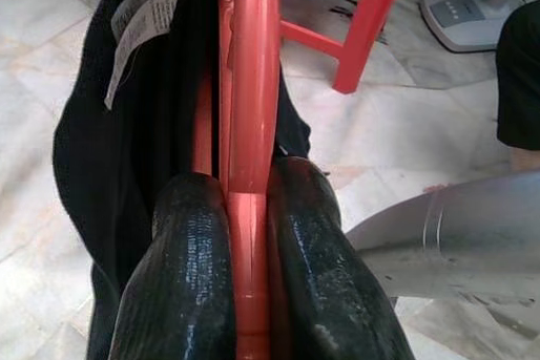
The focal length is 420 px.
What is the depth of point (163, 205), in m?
0.077
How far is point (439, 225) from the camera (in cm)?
34.8
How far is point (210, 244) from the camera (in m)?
0.065
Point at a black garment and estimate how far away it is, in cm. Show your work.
Location: (522, 99)
Edge pixels: (517, 9), (517, 147)
Apparent span = 147 − 9 = 138 px
Actual span ≈ 25.0 cm
Depth = focal length × actual span ÷ apparent span = 420 × 25.0 ÷ 138 = 76.1 cm
